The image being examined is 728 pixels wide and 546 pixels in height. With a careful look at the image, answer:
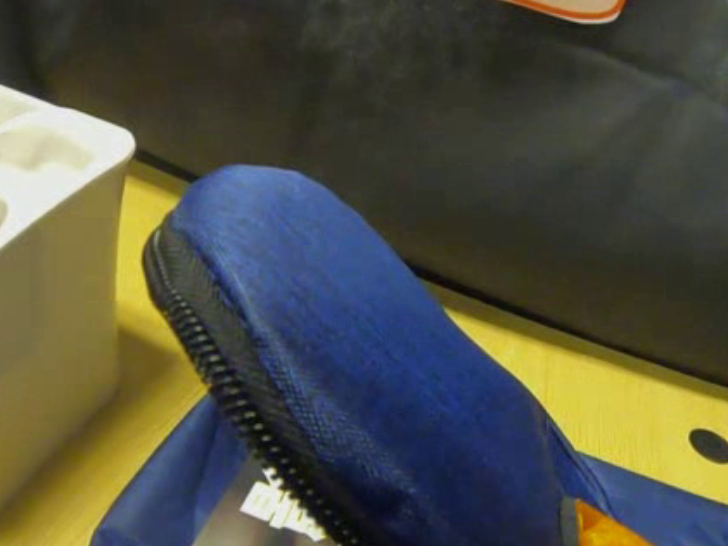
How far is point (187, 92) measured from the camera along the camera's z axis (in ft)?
1.748

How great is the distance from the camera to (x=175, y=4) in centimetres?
48.0

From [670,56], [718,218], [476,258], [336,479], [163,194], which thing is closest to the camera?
[336,479]

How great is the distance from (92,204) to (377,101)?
0.283 metres

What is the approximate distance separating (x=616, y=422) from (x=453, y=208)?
25.9 cm

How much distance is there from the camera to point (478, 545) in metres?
0.088

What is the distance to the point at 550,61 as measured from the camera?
15.59 inches

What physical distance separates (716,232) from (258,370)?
1.509 feet

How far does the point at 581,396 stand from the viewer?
0.445m

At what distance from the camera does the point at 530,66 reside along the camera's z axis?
404 mm

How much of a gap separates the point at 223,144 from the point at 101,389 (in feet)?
1.057

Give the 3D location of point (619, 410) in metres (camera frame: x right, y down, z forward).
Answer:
(0.218, 0.140, 0.434)

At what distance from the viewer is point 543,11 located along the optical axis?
0.376 metres

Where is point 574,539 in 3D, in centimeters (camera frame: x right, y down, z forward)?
(4.2, 6.8, 10.4)

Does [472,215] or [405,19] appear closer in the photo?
[405,19]

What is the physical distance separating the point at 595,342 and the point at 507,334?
0.096 meters

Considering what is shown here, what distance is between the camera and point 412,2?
408 millimetres

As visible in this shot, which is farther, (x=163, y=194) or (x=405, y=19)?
(x=163, y=194)

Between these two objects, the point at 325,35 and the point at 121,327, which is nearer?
the point at 121,327

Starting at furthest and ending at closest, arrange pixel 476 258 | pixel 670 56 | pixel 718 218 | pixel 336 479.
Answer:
pixel 476 258 > pixel 718 218 > pixel 670 56 > pixel 336 479

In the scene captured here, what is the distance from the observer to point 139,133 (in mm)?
585

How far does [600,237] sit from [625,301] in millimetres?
80

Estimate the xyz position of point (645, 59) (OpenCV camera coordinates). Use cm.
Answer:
(21.0, -19.7, 36.8)
